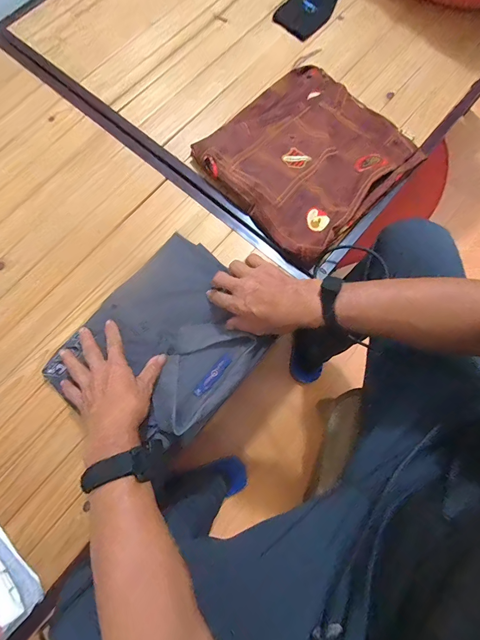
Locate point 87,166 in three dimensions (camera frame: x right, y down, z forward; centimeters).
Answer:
(-26.0, -26.2, 55.9)

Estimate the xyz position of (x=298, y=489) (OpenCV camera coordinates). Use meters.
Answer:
(0.144, 0.418, 0.809)

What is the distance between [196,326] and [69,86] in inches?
19.99

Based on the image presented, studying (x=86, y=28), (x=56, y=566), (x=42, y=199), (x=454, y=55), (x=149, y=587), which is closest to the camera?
(x=149, y=587)

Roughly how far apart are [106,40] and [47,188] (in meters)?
0.360

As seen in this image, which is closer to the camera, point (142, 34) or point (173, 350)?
point (173, 350)

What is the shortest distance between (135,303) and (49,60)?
53.5 centimetres

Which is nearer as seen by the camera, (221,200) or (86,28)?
(221,200)

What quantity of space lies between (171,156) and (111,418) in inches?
17.62

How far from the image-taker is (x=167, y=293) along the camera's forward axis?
0.506 metres

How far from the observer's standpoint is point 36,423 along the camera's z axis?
468 mm

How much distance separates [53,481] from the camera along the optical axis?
0.449 meters

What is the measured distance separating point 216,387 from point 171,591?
232 millimetres

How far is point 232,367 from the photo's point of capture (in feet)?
1.559

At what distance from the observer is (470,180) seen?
1030mm

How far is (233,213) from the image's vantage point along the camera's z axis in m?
0.548

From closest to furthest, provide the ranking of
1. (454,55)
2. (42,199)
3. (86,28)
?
(42,199), (86,28), (454,55)

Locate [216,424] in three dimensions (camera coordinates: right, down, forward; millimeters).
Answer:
(-65, 286, 898)

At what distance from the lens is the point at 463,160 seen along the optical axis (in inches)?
40.78

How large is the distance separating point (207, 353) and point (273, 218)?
0.238m

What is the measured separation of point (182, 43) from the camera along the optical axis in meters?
0.665

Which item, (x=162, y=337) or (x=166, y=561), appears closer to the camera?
(x=166, y=561)

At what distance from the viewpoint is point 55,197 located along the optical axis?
544mm
